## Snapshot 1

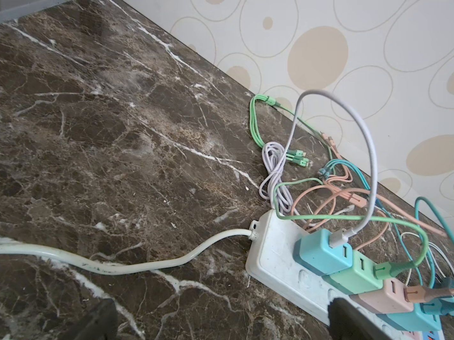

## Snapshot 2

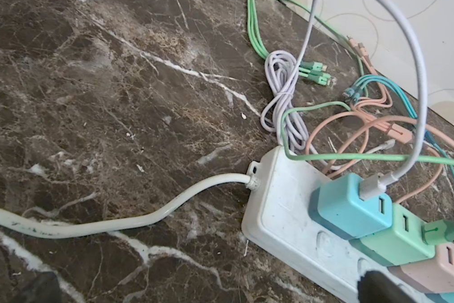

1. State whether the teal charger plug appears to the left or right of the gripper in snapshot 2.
right
